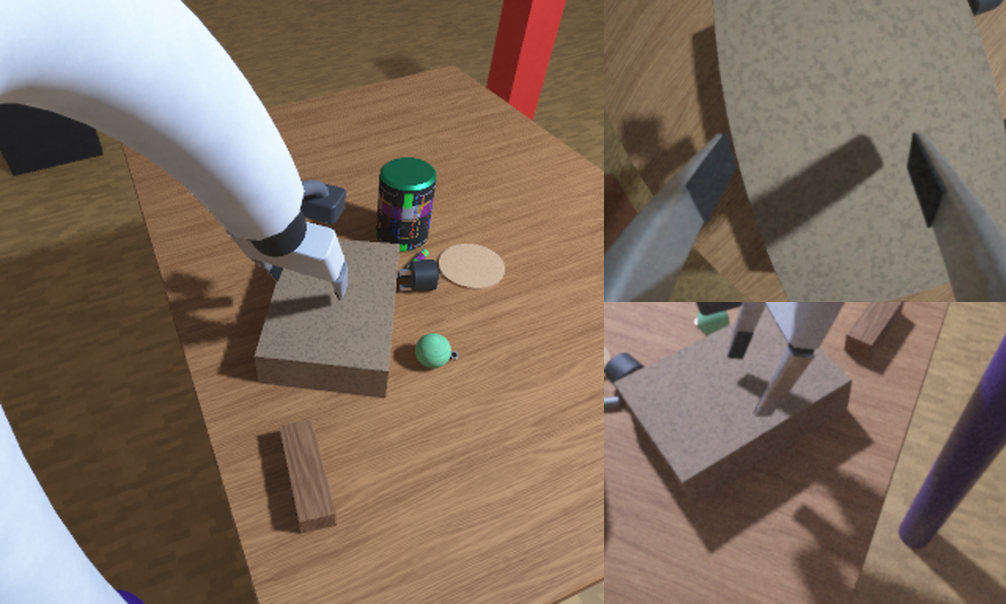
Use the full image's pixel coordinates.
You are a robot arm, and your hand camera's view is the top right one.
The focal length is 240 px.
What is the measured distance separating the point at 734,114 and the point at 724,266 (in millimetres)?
151

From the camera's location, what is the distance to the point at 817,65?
0.112 metres

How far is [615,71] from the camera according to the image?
0.203 meters

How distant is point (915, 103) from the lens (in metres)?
0.105

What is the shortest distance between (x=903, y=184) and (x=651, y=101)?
21.9cm

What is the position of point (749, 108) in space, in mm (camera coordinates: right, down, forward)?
(-29, -21, 120)

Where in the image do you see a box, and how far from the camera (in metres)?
(852, 115), 0.111 metres

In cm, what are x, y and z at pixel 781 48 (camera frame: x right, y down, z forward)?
(-1.3, -5.1, 11.4)

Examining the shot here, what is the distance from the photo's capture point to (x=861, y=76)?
0.108 m

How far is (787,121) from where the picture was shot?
0.385 feet

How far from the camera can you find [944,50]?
0.098 meters

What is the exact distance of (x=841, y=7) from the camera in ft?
0.347

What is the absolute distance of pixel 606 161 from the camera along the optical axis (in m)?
1.174
